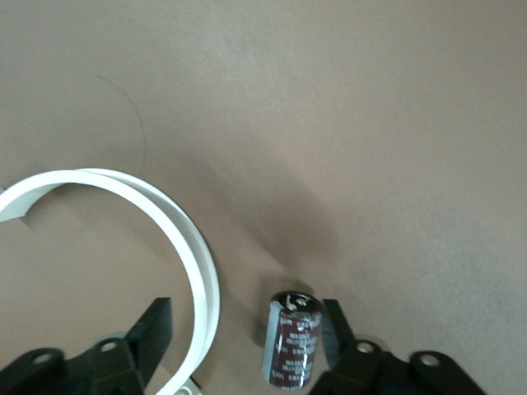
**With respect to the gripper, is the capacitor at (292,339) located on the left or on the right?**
right

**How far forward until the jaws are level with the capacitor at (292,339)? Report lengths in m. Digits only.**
0.006

